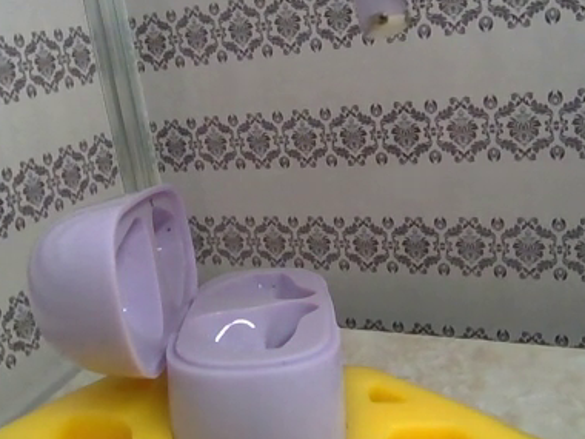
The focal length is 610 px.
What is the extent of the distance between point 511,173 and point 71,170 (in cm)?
49.6

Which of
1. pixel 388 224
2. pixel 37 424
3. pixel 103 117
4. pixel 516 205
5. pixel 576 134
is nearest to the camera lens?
pixel 37 424

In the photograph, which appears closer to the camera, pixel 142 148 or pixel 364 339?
pixel 364 339

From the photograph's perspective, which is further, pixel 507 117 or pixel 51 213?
pixel 51 213

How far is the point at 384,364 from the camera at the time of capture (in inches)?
24.42

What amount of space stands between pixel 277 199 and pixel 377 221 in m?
0.127

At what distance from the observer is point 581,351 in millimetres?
596

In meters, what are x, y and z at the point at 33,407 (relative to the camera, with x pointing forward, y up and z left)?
(0.651, -0.202, 0.279)

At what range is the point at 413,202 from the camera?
68.6 centimetres

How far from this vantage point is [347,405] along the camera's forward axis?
7.6 centimetres

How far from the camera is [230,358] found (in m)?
0.064

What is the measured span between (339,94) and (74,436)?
62.9cm

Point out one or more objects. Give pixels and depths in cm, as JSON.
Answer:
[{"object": "purple charging case", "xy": [250, 392], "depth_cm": 6.2}, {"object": "metal frame post", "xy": [96, 16], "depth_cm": 72.5}]

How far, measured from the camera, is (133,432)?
6.8cm

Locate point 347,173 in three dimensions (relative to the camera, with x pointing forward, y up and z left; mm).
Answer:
(705, 54, -63)

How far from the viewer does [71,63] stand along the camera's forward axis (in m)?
0.704

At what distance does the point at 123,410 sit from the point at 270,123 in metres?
0.661

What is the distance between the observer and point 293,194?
2.432 ft
